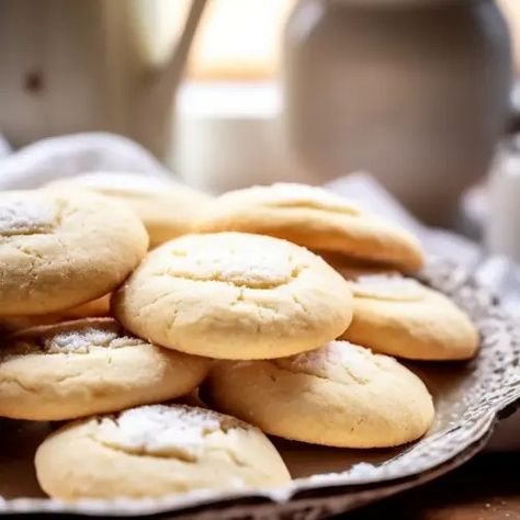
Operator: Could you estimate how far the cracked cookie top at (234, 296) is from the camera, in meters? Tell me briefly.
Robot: About 0.476 metres.
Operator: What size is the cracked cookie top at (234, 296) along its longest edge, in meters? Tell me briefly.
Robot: 0.070 metres.
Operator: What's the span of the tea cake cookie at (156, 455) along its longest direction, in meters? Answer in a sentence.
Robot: It's 0.066 metres long.
